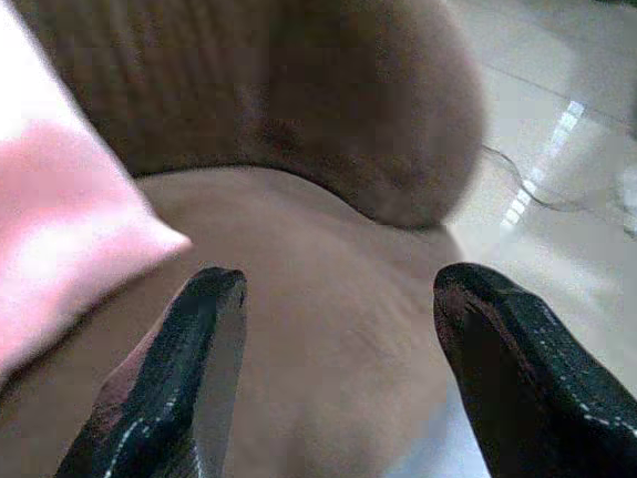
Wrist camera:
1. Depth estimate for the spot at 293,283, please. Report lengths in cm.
about 53 cm
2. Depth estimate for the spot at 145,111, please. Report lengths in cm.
about 62 cm
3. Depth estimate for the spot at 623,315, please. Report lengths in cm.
about 101 cm
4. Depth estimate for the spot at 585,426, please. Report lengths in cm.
about 6 cm
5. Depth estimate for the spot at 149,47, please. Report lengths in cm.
about 59 cm
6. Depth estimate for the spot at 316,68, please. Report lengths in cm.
about 59 cm
